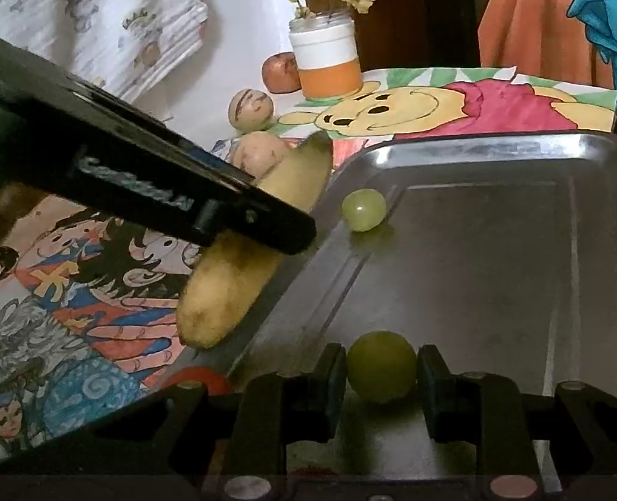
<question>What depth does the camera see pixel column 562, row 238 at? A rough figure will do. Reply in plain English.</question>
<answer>About 204 millimeters.</answer>
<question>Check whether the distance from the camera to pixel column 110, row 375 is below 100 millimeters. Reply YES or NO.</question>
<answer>NO</answer>
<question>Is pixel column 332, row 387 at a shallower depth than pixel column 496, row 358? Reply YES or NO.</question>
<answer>YES</answer>
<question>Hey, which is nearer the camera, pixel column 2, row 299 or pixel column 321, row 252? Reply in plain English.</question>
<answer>Pixel column 321, row 252 is the nearer one.</answer>
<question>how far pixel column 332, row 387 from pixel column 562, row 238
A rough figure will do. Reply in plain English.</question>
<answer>It's about 161 millimeters.</answer>
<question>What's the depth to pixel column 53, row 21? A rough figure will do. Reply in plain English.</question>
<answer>Looks like 380 millimeters.</answer>
